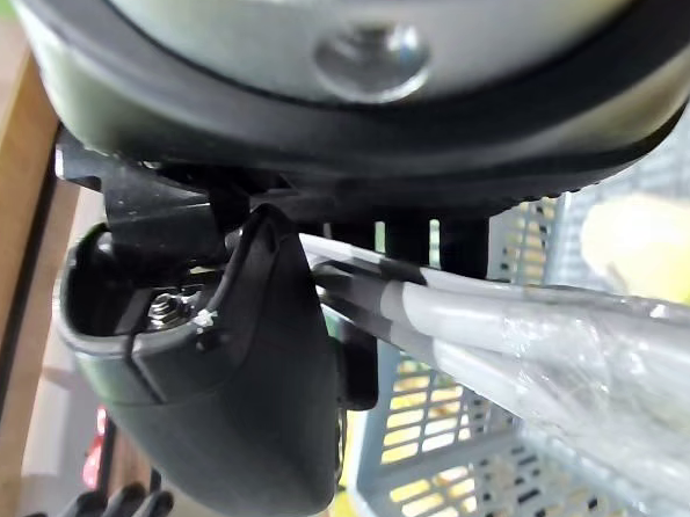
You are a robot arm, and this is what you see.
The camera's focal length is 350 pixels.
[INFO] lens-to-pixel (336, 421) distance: 9.0 cm
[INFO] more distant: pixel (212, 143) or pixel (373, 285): pixel (373, 285)
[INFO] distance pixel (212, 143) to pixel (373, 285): 4.8 cm
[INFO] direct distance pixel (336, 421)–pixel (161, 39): 8.6 cm
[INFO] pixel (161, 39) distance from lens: 4.2 cm
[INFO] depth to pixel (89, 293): 5.9 cm
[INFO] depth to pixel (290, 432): 7.0 cm
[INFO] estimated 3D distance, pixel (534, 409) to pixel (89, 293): 7.9 cm
